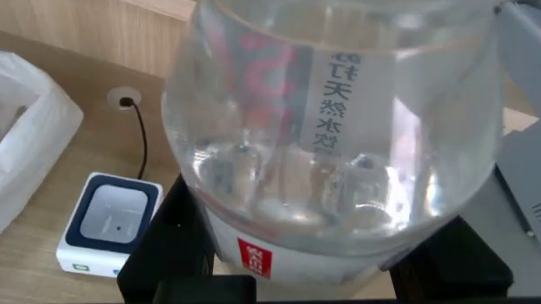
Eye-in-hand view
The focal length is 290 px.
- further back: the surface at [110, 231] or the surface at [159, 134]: the surface at [159, 134]
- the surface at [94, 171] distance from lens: 17.0 inches
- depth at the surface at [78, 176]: 16.6 inches
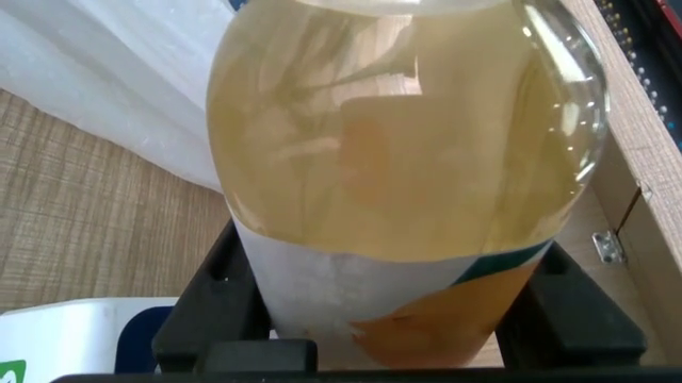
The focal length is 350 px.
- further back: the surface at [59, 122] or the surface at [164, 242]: the surface at [164, 242]
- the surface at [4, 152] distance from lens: 5.4 inches
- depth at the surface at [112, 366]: 4.1 inches
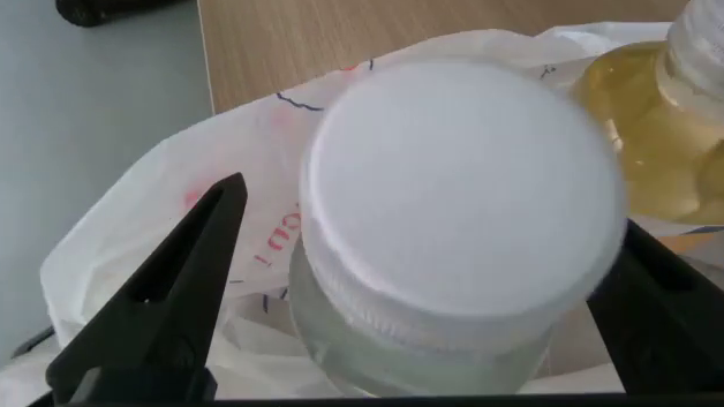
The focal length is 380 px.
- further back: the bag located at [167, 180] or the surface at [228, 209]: the bag located at [167, 180]
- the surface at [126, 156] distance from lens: 39.5 inches
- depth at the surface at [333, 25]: 12.8 inches
